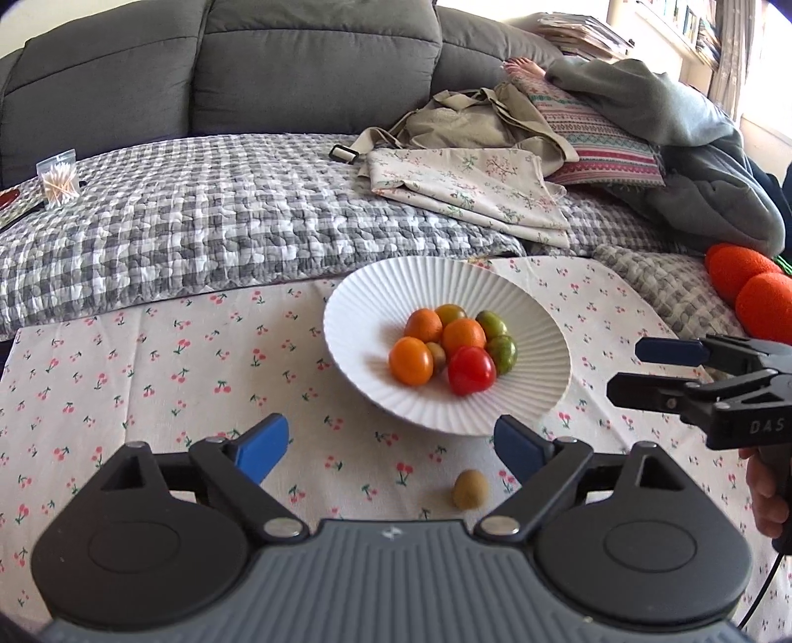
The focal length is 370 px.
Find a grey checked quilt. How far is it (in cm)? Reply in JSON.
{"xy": [197, 212], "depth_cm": 35.8}
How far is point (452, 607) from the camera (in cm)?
4.0
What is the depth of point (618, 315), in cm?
40.6
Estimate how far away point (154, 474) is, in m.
0.069
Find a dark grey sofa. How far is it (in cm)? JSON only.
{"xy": [296, 65], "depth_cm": 63.8}
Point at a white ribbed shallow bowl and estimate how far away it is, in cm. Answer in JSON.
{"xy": [375, 296], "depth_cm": 34.1}
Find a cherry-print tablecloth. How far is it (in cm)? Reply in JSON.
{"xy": [148, 375], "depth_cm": 26.6}
